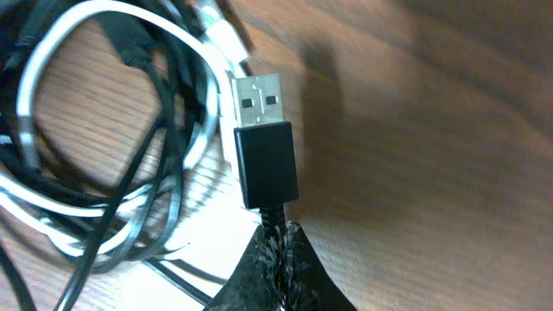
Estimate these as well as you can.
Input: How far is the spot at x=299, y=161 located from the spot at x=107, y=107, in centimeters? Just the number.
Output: 8.5
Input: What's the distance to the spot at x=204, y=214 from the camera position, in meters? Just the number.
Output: 0.119
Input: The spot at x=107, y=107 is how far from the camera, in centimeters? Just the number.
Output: 12.0
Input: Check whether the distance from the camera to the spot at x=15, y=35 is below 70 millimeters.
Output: nope
